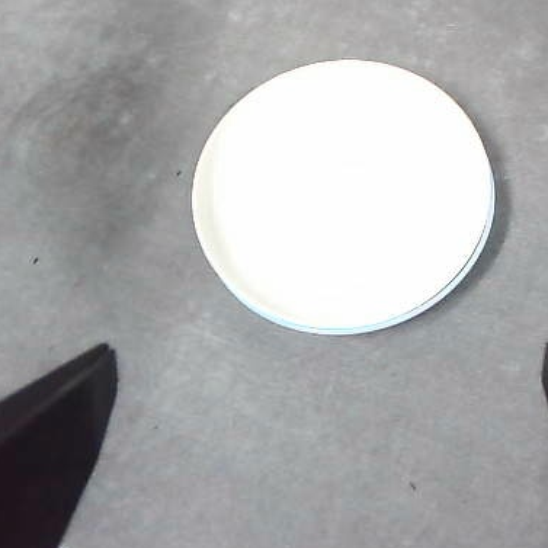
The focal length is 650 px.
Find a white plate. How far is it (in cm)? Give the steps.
Pixel: (342, 185)
Opposite edges: (200, 244), (483, 150)
Span in pixels = √((483 - 200)² + (244 - 150)²) = 298 px
Actual span ≈ 20.2 cm
Distance = focal length × actual span / span in pixels = 650 × 20.2 / 298 = 44.1 cm
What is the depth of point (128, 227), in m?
0.49
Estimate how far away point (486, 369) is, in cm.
39.4
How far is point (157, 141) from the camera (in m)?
0.52
